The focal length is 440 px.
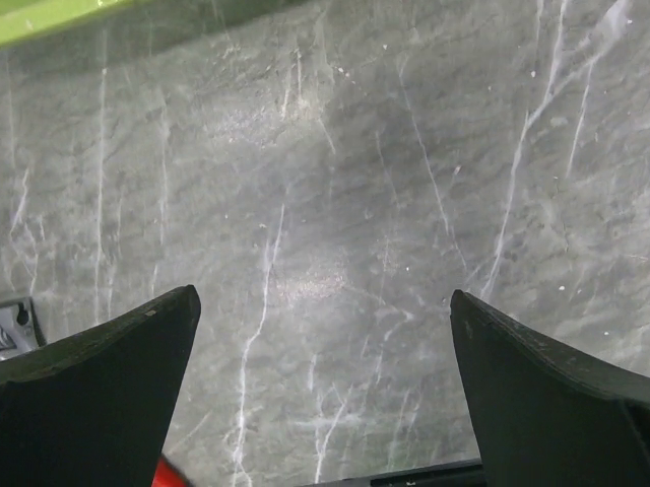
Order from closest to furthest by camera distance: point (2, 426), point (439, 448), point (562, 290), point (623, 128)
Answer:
point (2, 426)
point (623, 128)
point (562, 290)
point (439, 448)

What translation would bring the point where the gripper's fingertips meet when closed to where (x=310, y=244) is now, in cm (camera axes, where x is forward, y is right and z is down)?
(11.1, -0.8, -1.8)

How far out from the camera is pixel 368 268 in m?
0.264

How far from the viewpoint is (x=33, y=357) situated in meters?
0.087

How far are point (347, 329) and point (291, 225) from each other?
0.246ft

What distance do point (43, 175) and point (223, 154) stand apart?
0.354 feet

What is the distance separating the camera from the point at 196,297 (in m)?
0.149

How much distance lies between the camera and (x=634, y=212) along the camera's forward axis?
246mm

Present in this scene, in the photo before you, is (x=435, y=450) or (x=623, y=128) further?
(x=435, y=450)

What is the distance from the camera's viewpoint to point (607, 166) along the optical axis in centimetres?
23.9

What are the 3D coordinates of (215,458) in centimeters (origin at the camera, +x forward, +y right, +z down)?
(31.1, -7.7, 15.2)

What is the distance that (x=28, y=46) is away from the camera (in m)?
0.239

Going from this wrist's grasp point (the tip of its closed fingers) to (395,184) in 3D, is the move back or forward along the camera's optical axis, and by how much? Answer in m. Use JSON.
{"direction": "forward", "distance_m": 0.098}

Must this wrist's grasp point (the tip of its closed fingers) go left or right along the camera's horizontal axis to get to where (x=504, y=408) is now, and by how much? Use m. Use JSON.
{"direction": "right", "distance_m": 0.042}

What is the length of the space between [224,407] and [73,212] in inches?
6.16

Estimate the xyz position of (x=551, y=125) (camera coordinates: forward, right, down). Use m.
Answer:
(0.233, 0.124, -0.064)

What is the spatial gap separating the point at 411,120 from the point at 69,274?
0.226 m

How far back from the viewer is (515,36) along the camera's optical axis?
0.724 feet

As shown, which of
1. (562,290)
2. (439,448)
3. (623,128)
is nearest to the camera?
(623,128)

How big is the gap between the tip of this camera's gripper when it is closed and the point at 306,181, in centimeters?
11.4

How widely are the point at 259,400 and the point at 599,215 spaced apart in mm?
242

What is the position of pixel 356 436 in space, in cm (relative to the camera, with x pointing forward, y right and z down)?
(29.8, 2.2, 13.3)

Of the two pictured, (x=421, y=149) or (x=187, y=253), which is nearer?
(x=421, y=149)

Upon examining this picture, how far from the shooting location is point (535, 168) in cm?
24.1

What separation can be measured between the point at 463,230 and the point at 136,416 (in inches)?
7.91

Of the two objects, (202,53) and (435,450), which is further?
(435,450)

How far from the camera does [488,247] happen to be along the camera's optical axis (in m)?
0.256
